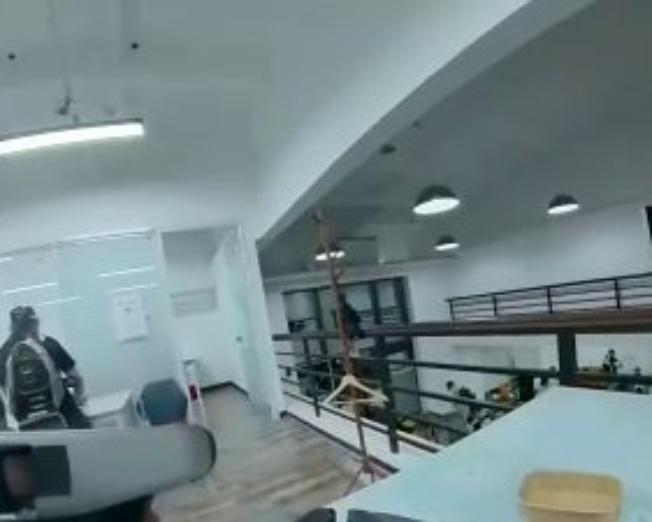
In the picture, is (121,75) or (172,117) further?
(172,117)

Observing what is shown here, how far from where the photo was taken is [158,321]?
346.7 centimetres

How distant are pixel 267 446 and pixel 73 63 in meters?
3.723

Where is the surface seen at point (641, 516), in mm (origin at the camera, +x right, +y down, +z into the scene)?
(490, 366, 327)

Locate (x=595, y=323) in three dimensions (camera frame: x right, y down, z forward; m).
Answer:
(0.896, 0.173, 0.979)

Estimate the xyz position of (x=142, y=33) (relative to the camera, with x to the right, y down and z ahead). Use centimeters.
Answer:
(-143.1, -184.3, 250.7)

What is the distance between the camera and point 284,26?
2.794 metres

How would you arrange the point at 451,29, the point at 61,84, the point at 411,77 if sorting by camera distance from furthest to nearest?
the point at 61,84 → the point at 411,77 → the point at 451,29

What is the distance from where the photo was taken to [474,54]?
1.374 m

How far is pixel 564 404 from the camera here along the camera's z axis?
84.4 centimetres

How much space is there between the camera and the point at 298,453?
2.601 metres

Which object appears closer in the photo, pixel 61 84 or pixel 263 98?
pixel 61 84

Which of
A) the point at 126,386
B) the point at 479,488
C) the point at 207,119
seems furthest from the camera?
the point at 207,119

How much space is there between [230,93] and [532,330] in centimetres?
344.1

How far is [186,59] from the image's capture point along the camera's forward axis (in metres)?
2.934

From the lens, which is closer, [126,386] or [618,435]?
[618,435]

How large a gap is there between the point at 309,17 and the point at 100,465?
3.084 m

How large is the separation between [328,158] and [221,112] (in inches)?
73.94

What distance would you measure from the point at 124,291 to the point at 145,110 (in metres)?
1.845

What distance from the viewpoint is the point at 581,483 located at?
0.429 metres

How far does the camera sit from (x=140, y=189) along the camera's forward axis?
3.599 m

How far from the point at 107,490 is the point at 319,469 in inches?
101.02

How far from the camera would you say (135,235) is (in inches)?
138.86
